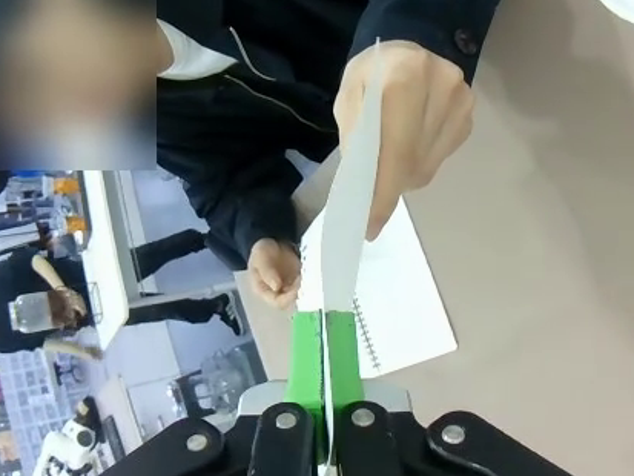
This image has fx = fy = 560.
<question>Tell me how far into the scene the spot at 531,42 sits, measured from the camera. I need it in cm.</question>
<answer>Roughly 43.6 cm</answer>
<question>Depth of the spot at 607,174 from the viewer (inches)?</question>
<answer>Roughly 15.6 in</answer>
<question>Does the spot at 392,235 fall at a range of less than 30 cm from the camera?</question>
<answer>No</answer>
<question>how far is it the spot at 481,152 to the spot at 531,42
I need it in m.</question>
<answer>Roughly 0.115 m</answer>
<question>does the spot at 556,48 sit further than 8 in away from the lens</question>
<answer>Yes</answer>
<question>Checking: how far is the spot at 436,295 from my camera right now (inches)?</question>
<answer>Roughly 22.7 in</answer>
